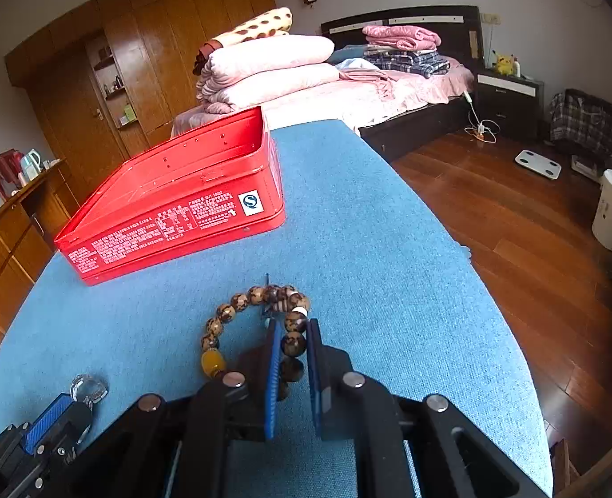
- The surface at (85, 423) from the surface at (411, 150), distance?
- 1.677 metres.
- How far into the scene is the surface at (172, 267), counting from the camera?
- 0.219 metres.
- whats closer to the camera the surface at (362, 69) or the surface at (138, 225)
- The surface at (138, 225).
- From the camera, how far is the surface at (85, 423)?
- 0.099 metres.
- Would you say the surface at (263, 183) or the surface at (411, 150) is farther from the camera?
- The surface at (411, 150).
